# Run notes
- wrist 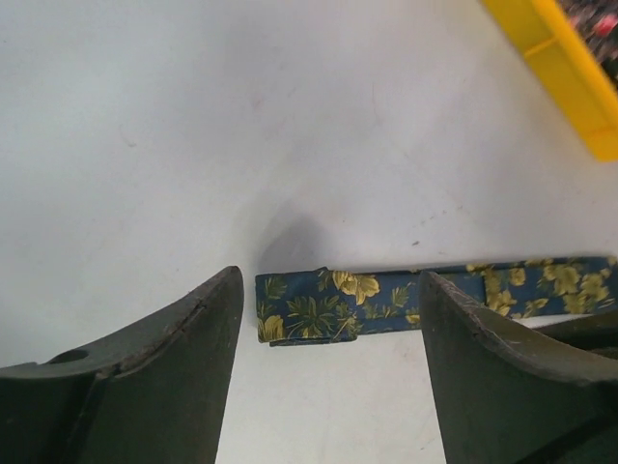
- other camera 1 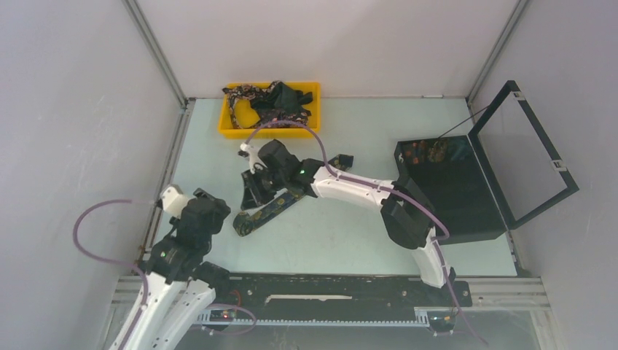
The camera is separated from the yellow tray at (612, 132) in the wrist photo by 42.6 centimetres.
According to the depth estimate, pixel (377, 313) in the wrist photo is 32.5 centimetres from the camera.
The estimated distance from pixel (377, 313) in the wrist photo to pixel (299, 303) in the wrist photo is 9.0 centimetres.
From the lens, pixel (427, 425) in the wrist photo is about 35.3 centimetres away.
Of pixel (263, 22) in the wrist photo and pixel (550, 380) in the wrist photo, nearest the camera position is pixel (550, 380) in the wrist photo.
